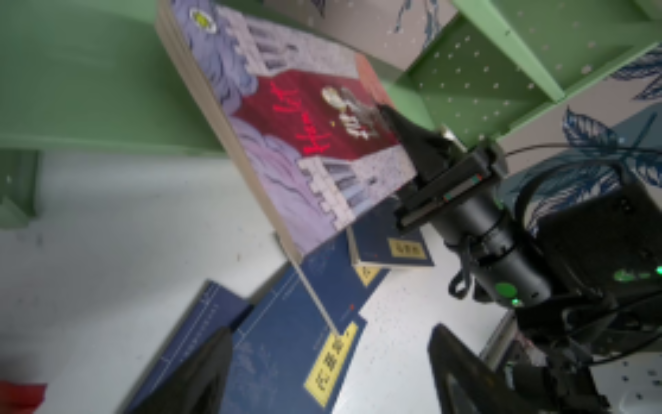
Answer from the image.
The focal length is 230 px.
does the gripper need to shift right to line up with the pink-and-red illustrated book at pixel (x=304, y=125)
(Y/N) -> N
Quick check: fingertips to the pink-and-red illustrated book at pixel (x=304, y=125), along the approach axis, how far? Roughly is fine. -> approximately 0.07 metres
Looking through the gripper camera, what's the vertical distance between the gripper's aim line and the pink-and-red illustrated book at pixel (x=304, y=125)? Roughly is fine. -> up 0.07 metres
